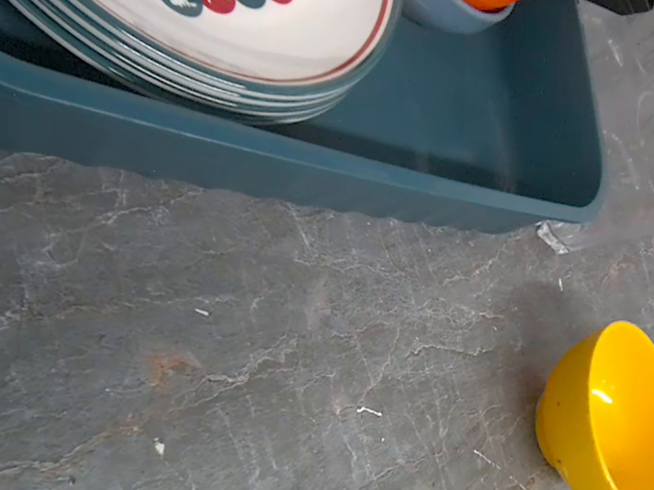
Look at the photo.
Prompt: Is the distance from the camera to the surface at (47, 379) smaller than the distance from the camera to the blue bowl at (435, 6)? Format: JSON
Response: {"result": true}

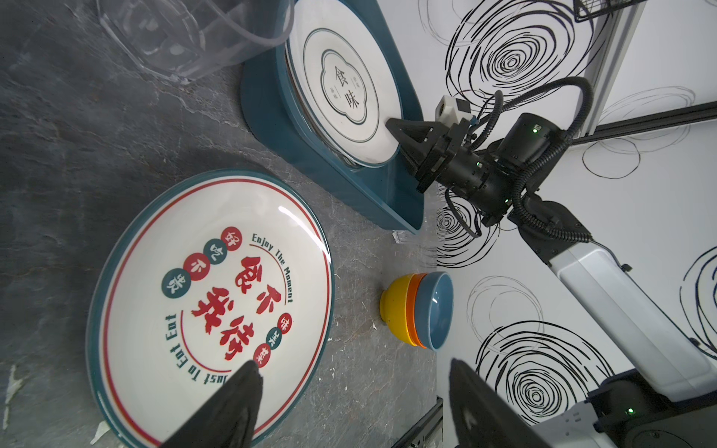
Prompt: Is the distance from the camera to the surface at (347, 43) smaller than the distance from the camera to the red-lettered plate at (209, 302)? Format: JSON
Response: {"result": false}

